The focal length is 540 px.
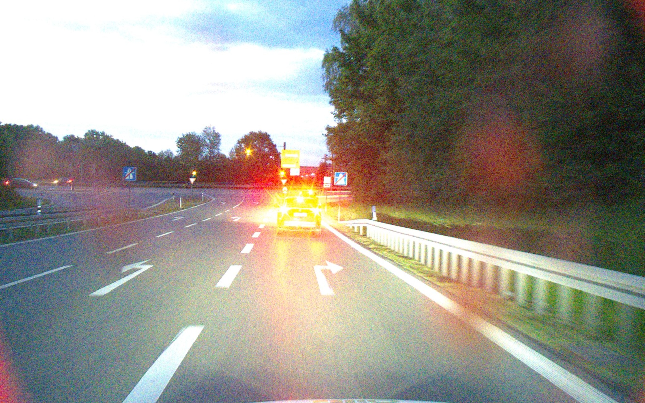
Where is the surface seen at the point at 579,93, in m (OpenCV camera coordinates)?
(4.98, -1.97, 10.74)

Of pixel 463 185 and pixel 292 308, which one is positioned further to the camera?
pixel 463 185

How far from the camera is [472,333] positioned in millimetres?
6395

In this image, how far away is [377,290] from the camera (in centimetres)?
937

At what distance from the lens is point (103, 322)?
6781 millimetres

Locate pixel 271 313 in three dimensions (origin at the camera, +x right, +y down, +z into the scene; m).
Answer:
(-0.76, 1.49, 7.37)

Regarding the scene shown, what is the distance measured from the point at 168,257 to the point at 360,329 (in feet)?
29.3

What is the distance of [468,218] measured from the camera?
650 inches

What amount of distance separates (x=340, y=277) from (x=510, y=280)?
3.28m

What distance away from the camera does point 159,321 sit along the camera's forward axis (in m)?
6.81

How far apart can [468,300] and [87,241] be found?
49.4ft

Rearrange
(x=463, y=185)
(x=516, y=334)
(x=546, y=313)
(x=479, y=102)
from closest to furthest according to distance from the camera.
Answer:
(x=516, y=334)
(x=546, y=313)
(x=479, y=102)
(x=463, y=185)

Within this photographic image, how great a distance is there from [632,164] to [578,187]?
4.29 ft

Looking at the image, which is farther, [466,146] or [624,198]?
[466,146]

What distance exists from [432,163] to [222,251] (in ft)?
41.7

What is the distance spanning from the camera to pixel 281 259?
14117 mm

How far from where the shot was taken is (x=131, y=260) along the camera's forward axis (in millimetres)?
13406

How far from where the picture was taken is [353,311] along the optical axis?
24.8 feet

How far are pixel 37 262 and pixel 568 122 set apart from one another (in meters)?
12.4

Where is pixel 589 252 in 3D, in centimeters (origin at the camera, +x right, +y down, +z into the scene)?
(473, 93, 981)

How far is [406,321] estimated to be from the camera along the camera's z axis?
6.95m

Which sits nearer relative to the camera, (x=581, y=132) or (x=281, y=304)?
(x=281, y=304)

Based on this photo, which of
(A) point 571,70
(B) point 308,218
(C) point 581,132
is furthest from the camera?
(B) point 308,218
